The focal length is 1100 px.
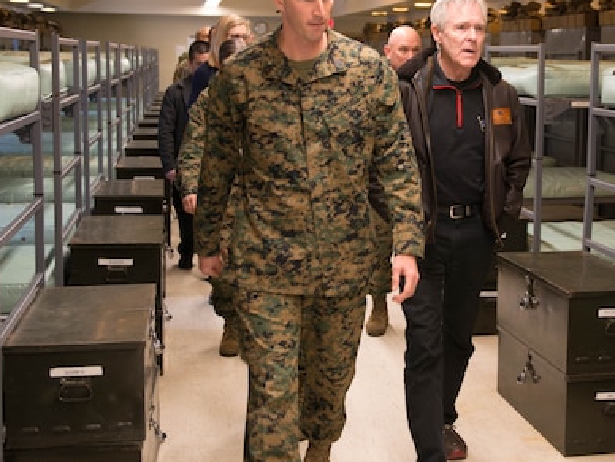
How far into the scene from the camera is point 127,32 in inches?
1295

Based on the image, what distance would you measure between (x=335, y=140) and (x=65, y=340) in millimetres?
1251

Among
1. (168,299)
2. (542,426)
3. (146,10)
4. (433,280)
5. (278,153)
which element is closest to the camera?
(278,153)

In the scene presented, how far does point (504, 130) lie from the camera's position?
4358 millimetres

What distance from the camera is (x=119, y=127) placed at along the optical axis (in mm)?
11839

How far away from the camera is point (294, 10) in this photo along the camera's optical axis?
3432 millimetres

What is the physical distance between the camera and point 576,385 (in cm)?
483

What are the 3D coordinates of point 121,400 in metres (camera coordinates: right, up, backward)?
(-0.66, -0.61, -4.00)

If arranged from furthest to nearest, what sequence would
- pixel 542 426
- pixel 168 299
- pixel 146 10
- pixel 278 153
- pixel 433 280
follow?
pixel 146 10, pixel 168 299, pixel 542 426, pixel 433 280, pixel 278 153

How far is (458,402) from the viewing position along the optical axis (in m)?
5.68

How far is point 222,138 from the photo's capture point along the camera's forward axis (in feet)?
11.7

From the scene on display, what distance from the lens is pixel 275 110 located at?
3.50 meters

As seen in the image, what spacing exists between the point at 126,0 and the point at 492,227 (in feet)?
89.2

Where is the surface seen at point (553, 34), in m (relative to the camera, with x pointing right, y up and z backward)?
(2.90, 2.32, -12.76)

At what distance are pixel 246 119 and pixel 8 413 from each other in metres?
1.38

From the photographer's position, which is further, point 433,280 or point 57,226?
point 57,226

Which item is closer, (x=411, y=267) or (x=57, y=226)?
(x=411, y=267)

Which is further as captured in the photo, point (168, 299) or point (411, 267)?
point (168, 299)

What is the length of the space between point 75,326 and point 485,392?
251 centimetres

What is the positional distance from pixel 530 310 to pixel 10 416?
99.3 inches

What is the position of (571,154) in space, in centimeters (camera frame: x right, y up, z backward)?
(284, 82, -1164)

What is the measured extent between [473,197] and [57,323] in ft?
5.48

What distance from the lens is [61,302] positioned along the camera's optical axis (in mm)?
4651
